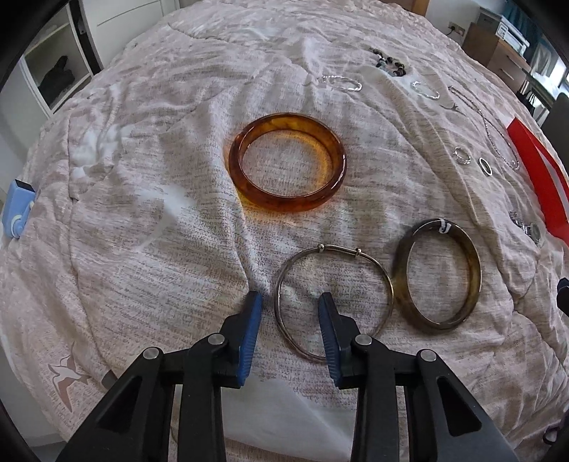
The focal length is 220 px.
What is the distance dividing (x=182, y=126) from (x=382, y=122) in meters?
0.16

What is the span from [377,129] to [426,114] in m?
0.07

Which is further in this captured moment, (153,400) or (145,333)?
(145,333)

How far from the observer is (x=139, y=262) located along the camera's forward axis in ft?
0.35

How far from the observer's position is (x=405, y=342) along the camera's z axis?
0.11m

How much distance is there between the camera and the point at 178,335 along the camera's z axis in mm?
98

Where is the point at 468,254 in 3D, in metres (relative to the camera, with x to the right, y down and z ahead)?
(0.129, 0.009, 0.119)

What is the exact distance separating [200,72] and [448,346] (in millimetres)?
311

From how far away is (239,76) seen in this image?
153 millimetres

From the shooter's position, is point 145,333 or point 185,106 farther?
point 185,106

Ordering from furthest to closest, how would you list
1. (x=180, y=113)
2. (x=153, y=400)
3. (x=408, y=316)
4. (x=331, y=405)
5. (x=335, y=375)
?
(x=180, y=113) > (x=408, y=316) > (x=331, y=405) > (x=335, y=375) > (x=153, y=400)

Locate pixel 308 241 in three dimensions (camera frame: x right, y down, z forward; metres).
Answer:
(0.011, 0.000, 0.123)

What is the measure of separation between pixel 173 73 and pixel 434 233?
0.29 metres

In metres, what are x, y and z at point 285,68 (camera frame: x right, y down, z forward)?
(-0.004, -0.169, 0.165)

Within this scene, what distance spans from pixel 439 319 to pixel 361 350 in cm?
8.2

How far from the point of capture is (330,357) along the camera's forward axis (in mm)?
78

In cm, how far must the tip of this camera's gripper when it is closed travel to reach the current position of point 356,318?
4.3

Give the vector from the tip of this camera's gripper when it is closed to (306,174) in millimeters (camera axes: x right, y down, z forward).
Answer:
(11, -78, 4)

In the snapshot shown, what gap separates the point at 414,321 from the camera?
0.365ft

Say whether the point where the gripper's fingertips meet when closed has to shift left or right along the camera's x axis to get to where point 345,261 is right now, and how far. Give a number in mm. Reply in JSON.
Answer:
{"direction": "right", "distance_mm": 32}

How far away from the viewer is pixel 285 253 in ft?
0.40

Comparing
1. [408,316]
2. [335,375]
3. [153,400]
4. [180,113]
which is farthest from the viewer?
[180,113]

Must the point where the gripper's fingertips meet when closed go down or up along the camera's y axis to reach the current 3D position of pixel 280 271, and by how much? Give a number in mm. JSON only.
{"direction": "up", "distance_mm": 19}

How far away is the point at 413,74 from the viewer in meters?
0.20

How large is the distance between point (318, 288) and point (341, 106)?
138 millimetres

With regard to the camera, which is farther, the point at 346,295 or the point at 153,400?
the point at 346,295

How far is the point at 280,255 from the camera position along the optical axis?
119 millimetres
